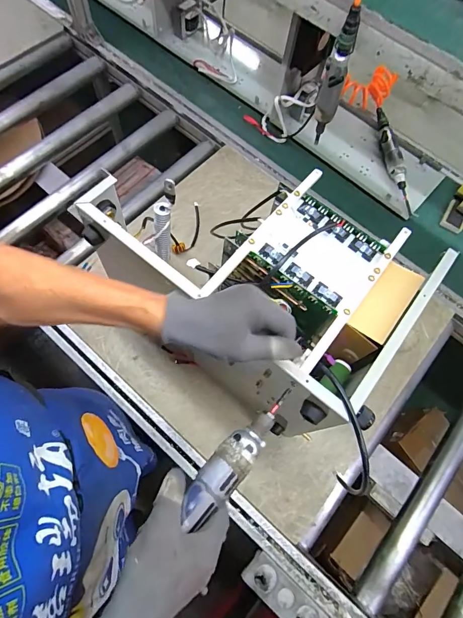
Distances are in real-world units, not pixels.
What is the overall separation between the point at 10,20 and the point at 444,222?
137.0cm

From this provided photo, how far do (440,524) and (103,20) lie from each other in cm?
169.2

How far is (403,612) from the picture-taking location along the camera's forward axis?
3.367ft

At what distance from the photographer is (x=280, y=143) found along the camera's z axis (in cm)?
97.1

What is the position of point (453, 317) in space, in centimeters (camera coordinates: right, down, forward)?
(50.2, 1.9, 83.1)

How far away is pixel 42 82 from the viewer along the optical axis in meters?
1.046

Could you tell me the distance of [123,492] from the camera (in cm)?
50.3

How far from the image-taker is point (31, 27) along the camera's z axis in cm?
109.4

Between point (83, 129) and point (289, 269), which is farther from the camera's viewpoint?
point (83, 129)

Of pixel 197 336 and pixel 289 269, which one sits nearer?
pixel 197 336

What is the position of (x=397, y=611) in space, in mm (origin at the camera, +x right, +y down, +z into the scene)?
(461, 838, 1019)

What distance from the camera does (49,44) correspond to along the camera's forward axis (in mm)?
1111

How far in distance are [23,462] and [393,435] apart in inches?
41.13

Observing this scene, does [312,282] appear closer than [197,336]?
No

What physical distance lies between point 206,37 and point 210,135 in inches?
12.10

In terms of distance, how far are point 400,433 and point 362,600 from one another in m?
0.534

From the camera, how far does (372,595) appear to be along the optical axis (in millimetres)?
646

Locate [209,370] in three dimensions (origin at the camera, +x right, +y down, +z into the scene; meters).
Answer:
(-0.045, 0.124, 0.745)

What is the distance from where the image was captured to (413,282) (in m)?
0.503

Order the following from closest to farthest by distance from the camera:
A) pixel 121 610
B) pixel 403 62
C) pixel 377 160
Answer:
pixel 121 610 → pixel 403 62 → pixel 377 160

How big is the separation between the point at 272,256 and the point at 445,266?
0.228 metres

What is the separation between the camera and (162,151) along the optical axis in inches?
53.88

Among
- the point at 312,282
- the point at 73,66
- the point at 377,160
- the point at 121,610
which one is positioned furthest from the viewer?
the point at 73,66
